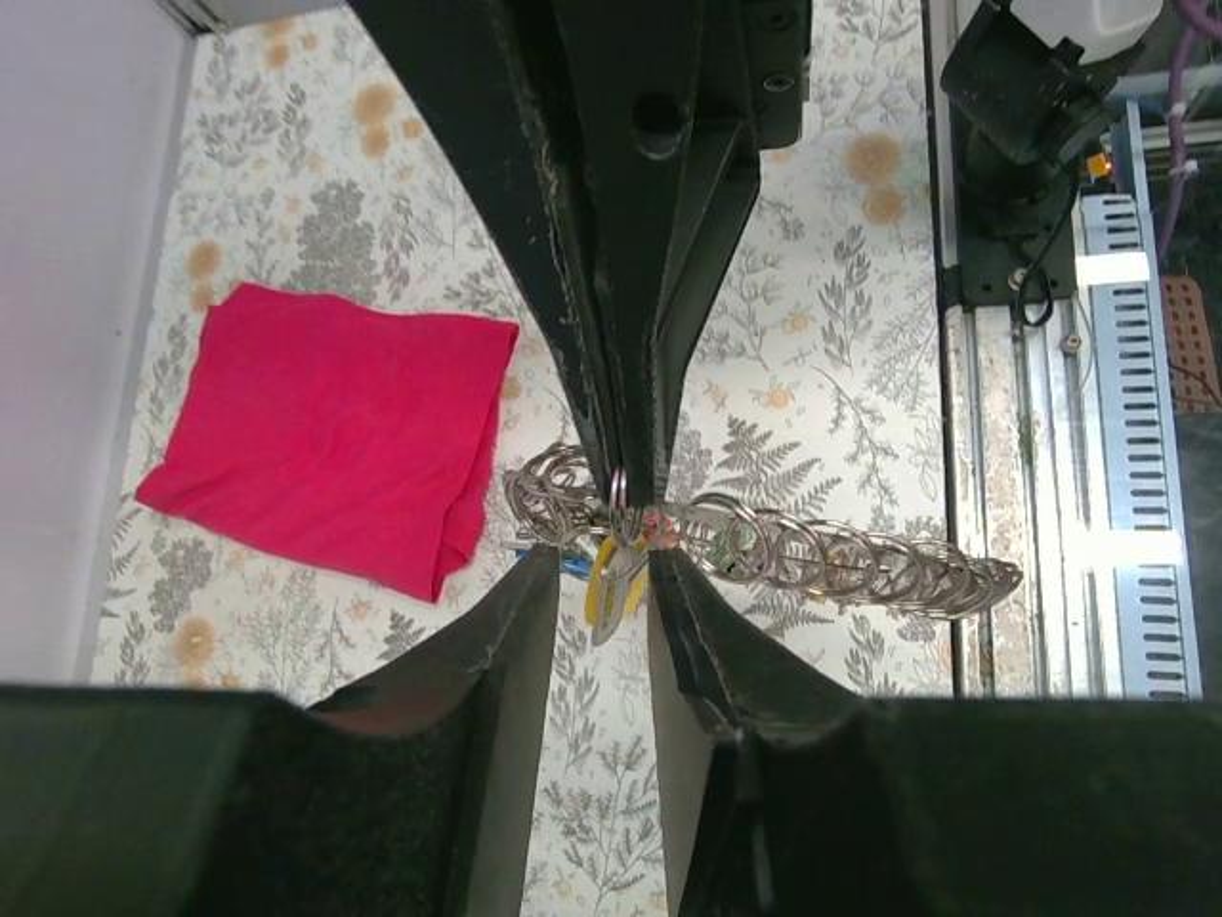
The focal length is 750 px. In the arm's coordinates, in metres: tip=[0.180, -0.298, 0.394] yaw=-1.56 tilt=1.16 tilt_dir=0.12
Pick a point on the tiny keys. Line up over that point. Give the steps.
Tiny keys: pixel (611, 575)
Spot straight below the gripper: (616, 572)
Gap right in the picture ≈ -0.002 m
Gap up in the picture ≈ -0.001 m
Picture right, in the arm's axes = (cos(yaw), sin(yaw)) = (cos(-1.56), sin(-1.56)) = (0.011, -1.000)
Picture up, in the arm's axes = (-sin(yaw), cos(yaw)) = (1.000, 0.011)
Move = gap right · picture right + gap up · picture up = -0.002 · (0.011, -1.000) + (-0.001) · (1.000, 0.011) = (-0.001, 0.002) m
Target = tip + move = (0.180, -0.298) + (-0.001, 0.002) = (0.179, -0.296) m
Distance to move = √((-0.001)² + 0.002²) = 0.002 m
Already lined up (within 0.02 m)? 0.002 < 0.02, so yes
